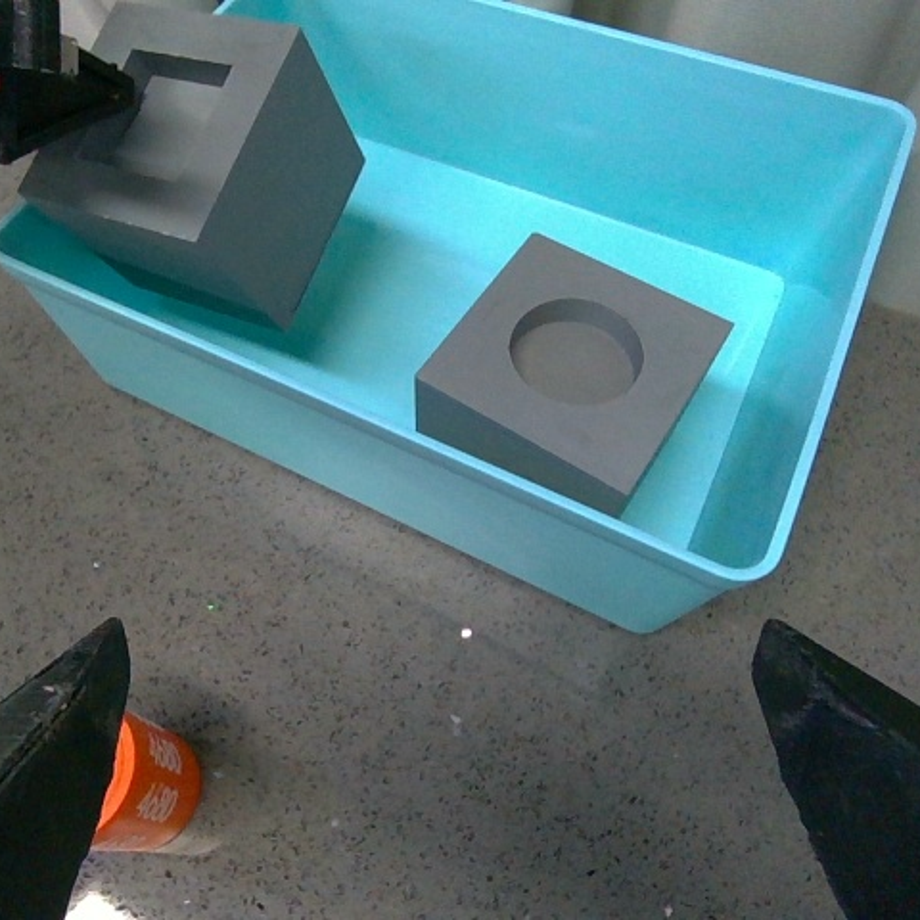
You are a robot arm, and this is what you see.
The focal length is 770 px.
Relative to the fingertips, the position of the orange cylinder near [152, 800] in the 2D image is lower.
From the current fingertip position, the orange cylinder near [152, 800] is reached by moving 8 cm left, 15 cm down and 9 cm forward.
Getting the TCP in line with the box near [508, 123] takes 7 cm right and 3 cm up.
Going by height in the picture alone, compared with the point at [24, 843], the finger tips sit higher.
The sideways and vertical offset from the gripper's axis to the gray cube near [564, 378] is 7 cm right and 5 cm down.
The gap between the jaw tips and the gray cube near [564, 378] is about 22 cm.
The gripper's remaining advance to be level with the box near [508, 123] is 38 cm.
